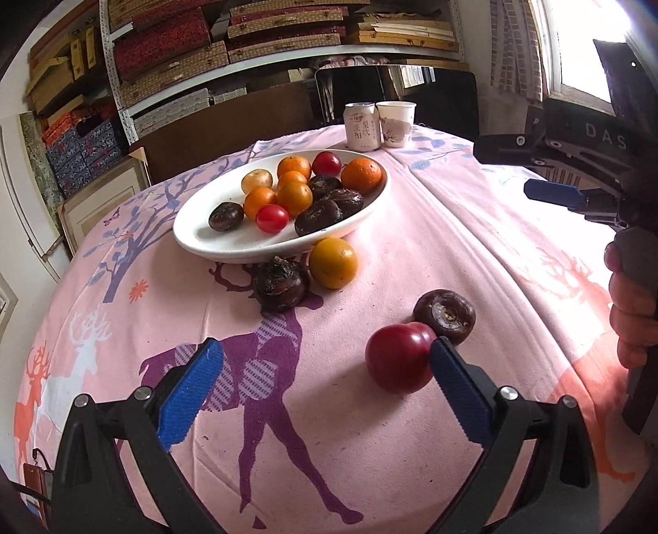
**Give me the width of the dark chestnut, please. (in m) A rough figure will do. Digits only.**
0.04

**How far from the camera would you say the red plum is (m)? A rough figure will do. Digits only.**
0.11

